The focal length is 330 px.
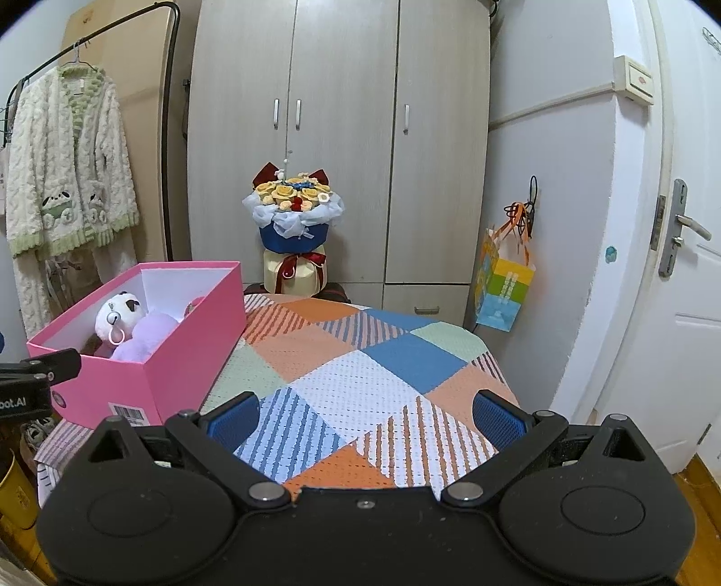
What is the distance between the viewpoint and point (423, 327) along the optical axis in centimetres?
59.8

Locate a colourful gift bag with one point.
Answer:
[503,289]

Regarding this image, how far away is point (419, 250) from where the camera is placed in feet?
3.90

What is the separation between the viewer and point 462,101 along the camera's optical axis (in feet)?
3.16

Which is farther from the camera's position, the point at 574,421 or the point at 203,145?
the point at 203,145

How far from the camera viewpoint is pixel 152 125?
934 mm

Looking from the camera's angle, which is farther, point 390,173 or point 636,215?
point 390,173

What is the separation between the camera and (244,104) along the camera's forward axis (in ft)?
2.92

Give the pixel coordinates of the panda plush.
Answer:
(120,316)

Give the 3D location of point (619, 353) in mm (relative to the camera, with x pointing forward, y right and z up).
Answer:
(625, 606, -85)

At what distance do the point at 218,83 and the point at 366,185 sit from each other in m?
0.64

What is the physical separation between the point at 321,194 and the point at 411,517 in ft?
2.92

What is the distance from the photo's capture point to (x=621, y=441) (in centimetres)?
6.9

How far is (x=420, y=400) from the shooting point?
1.315ft

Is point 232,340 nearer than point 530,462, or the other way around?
point 530,462

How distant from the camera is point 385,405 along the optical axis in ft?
1.28

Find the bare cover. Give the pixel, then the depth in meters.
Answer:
(361, 374), 0.439 meters

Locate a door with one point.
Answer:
[676, 235]

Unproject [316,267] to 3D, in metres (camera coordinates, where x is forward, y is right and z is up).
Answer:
(0.959, -0.138, 0.144)

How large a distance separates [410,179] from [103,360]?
1056 mm

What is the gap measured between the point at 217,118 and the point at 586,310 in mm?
1193
